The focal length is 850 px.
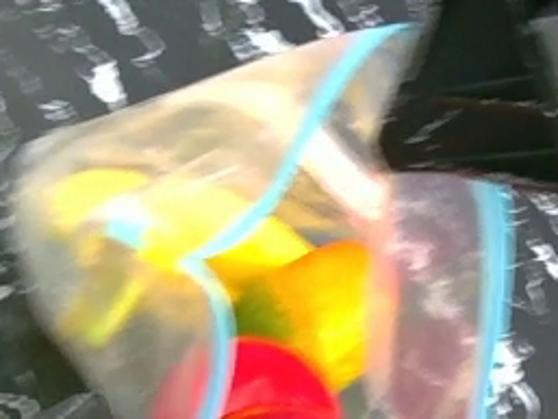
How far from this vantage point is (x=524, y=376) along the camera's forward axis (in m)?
0.538

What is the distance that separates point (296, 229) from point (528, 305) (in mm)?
230

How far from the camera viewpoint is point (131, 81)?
0.544m

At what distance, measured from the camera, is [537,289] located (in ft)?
1.906

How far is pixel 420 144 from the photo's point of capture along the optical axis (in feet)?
0.800

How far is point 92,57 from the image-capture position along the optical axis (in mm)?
542

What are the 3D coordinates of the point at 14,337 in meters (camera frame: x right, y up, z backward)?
(-0.133, -0.065, -0.435)

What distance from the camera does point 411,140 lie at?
0.245 metres

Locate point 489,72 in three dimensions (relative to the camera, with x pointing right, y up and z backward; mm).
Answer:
(53, 34, -216)

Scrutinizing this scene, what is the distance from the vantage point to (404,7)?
26.60 inches

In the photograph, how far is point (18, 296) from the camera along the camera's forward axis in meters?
0.447

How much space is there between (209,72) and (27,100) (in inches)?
4.69

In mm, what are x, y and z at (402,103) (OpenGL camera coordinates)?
(35, 29, -240)

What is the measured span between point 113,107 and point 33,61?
0.171 ft

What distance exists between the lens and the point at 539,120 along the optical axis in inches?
8.37
